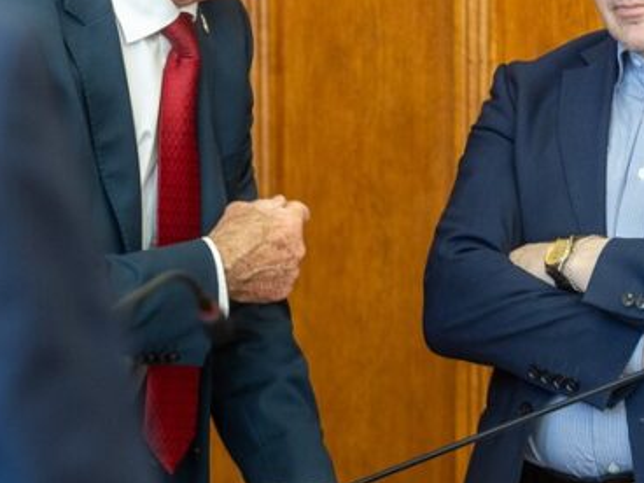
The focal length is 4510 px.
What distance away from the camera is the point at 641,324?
20.0 feet

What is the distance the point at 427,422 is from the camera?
8.34m

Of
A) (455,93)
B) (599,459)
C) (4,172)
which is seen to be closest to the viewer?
(4,172)

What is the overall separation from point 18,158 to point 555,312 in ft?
13.0

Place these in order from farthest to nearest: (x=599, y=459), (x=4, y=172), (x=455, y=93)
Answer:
(x=455, y=93) → (x=599, y=459) → (x=4, y=172)

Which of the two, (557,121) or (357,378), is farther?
(357,378)

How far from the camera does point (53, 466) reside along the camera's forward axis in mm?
2284

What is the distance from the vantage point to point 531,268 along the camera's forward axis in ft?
21.0

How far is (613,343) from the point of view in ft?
20.1

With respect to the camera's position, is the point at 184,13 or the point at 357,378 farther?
the point at 357,378

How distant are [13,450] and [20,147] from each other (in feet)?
0.51

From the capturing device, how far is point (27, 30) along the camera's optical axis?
2358 millimetres

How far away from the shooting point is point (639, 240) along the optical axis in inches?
242

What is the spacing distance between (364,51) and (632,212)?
6.33 feet

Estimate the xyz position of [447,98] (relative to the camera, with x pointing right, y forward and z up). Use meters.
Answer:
(0.23, 8.32, 0.26)

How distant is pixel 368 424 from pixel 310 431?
94.8 inches

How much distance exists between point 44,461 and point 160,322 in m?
3.19

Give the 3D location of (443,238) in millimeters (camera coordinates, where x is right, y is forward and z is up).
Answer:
(178, 6598, 4)

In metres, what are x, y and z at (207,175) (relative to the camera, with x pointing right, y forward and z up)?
(-0.16, 6.10, 0.09)

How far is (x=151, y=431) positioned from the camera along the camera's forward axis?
19.2 feet

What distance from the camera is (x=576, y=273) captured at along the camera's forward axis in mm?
6235

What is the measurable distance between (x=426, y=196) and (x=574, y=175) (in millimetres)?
1779
